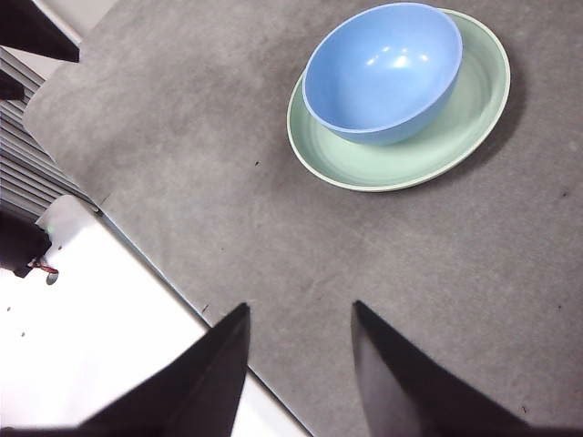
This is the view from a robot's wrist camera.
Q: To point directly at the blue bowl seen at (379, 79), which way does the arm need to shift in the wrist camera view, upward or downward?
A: up
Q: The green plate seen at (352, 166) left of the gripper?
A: no
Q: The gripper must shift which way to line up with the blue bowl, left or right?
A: right
